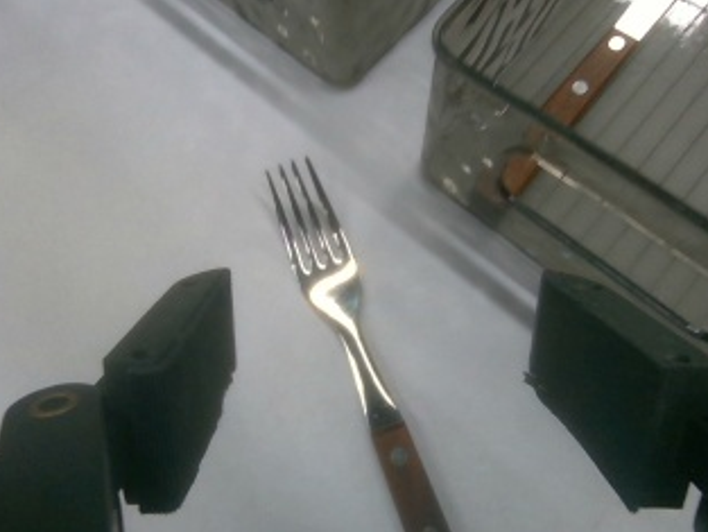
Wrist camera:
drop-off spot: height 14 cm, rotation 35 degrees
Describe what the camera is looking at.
A metal fork with a brown handle lies on a white surface between two dark gripper fingers. Behind it are two clear, greyish containers, and the one on the right holds another utensil with a brown riveted handle.
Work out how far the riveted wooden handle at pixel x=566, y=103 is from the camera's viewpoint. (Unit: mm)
about 209 mm
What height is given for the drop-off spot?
The height given for the drop-off spot is 14 cm.
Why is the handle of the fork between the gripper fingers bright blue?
That fork's handle isn't blue; it is brown and looks like wood.
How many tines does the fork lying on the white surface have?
Four tines
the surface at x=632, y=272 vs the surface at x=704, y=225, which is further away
the surface at x=632, y=272
